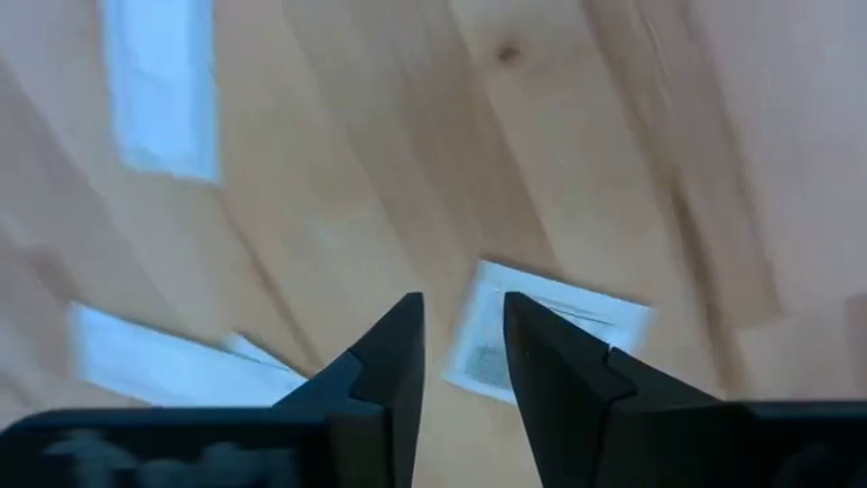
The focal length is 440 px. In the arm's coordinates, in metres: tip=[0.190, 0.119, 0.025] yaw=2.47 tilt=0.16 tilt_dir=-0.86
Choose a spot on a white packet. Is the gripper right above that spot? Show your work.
White packet: at (485, 332)
Spot straight below the gripper: (481, 263)
Gap right in the picture ≈ 0.002 m
Gap up in the picture ≈ -0.025 m
Picture right, in the arm's axes = (cos(yaw), sin(yaw)) = (cos(2.47), sin(2.47)) = (-0.783, 0.622)
Picture up, in the arm's axes = (-sin(yaw), cos(yaw)) = (-0.622, -0.783)
Move = gap right * picture right + gap up * picture up = 0.002 * (-0.783, 0.622) + (-0.025) * (-0.622, -0.783) = (0.014, 0.021) m
New position = tip + move = (0.190, 0.119) + (0.014, 0.021) = (0.204, 0.140) m
Length of the move = sqrt(0.014^2 + 0.021^2) = 0.025 m
Lined up (within 0.02 m)? 0.025 >= 0.02, so no
